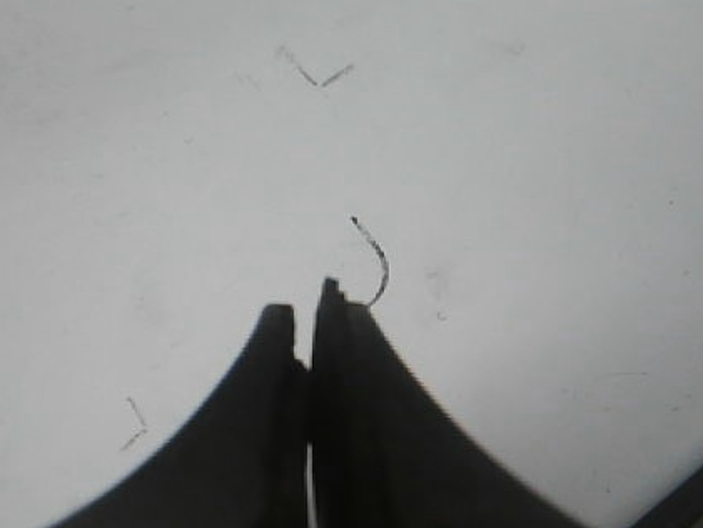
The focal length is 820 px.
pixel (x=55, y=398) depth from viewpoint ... 32.1 cm
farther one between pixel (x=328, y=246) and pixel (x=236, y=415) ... pixel (x=328, y=246)
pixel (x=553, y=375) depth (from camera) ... 32.3 cm
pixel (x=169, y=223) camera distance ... 33.8 cm
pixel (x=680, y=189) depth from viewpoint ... 34.0 cm
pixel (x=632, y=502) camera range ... 31.1 cm
